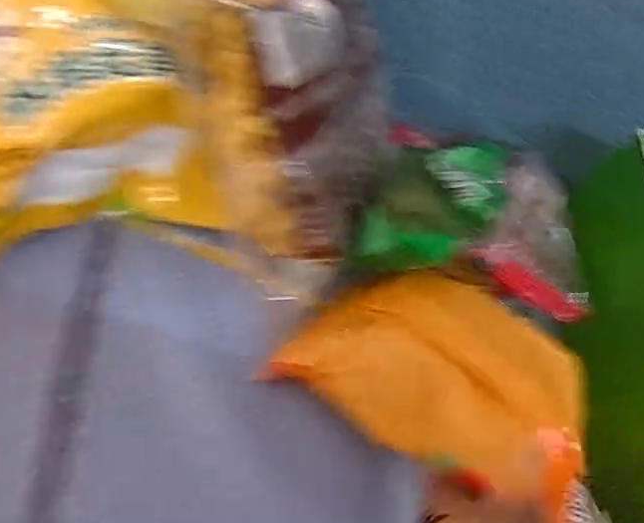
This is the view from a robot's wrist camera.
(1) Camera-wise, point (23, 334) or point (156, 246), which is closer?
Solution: It looks like point (23, 334) is nearer.
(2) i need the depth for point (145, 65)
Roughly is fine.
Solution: Approximately 18 cm.
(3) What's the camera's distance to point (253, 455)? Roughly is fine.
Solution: Roughly 19 cm.
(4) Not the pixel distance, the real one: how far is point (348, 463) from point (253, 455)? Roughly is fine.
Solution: Somewhere around 3 cm.
